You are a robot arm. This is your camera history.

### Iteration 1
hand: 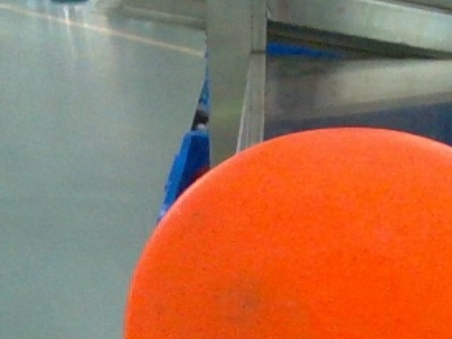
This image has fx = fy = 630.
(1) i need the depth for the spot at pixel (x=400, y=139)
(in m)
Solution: 0.063 metres
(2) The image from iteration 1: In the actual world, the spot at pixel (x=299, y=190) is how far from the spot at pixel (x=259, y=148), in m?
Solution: 0.007 metres

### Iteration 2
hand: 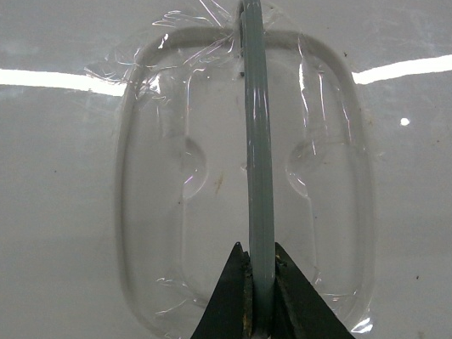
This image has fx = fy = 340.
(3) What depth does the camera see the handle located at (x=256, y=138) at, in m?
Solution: 0.089 metres
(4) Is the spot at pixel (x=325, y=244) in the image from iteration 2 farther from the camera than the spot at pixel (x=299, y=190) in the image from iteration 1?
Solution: yes
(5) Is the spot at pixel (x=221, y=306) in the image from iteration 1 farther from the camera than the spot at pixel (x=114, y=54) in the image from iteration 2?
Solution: no
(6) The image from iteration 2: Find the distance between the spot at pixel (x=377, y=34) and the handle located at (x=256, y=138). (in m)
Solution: 0.107 metres
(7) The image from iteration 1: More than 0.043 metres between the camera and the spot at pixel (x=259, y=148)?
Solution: yes
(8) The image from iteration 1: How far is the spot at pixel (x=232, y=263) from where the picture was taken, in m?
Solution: 0.063 metres
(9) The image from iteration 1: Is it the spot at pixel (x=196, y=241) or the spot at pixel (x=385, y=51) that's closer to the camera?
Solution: the spot at pixel (x=196, y=241)
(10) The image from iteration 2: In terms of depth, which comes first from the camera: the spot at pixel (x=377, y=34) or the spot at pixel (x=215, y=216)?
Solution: the spot at pixel (x=215, y=216)
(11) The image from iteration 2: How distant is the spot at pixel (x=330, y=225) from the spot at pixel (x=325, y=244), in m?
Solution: 0.008 metres
